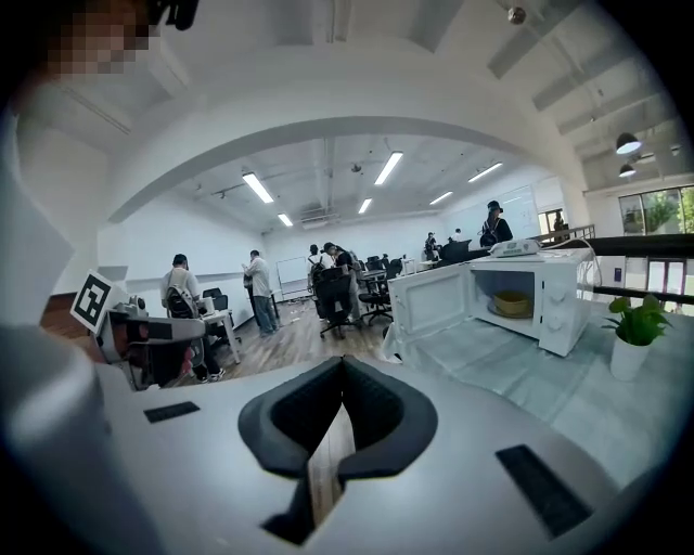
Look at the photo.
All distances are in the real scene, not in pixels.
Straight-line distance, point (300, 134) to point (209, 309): 2.66 m.
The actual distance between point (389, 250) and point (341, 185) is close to 2.95 m.
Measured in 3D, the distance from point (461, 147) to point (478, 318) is 5.24 m.
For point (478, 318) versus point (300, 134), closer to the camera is point (478, 318).
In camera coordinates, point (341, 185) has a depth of 4.71 m.
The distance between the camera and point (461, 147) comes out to 3.29 m.
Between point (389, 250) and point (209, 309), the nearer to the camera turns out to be point (209, 309).
